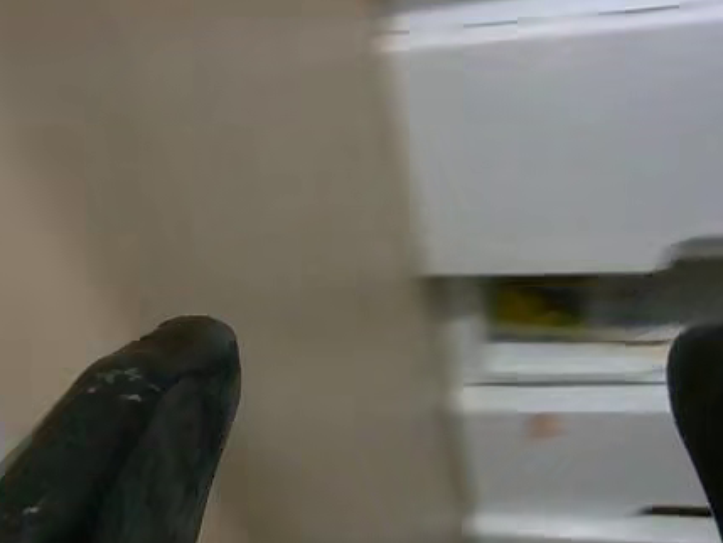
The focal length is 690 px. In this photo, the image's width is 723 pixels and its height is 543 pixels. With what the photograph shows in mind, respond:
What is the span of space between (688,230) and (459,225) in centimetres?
13.4

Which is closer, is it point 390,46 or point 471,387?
point 390,46

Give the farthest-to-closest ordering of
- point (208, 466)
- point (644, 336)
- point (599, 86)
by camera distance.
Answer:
1. point (644, 336)
2. point (599, 86)
3. point (208, 466)

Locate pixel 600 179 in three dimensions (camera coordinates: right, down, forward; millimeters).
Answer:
(134, -52, 380)

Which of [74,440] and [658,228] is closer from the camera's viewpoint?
[74,440]

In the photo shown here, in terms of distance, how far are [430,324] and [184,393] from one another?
15.90 inches

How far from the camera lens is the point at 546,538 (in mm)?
585

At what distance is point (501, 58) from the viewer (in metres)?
0.355

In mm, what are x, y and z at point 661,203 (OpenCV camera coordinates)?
(170, -39, 380)

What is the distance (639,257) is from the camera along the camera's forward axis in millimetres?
403

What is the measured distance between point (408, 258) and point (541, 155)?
101 millimetres

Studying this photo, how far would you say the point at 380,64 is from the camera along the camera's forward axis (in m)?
0.370

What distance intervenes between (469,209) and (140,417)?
1.176ft

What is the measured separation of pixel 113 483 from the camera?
6.2 centimetres

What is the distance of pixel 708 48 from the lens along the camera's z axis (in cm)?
32.8

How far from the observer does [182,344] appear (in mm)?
84

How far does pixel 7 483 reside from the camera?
0.205 feet

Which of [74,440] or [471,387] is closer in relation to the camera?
[74,440]

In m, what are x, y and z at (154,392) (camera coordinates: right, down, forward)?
(-0.021, 0.012, 0.071)

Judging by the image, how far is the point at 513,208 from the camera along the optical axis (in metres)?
0.404

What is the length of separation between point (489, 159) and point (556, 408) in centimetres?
21.6

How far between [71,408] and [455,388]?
485mm

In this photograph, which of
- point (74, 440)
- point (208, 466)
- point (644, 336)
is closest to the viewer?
point (74, 440)
